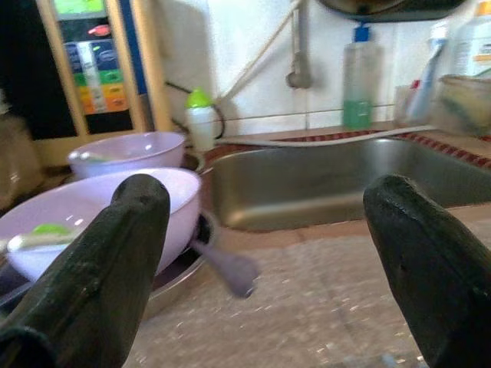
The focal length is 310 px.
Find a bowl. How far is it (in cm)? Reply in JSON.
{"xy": [126, 152], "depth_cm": 43.2}
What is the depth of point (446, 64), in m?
0.665
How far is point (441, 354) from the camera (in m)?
0.065
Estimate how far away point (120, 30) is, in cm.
42.8
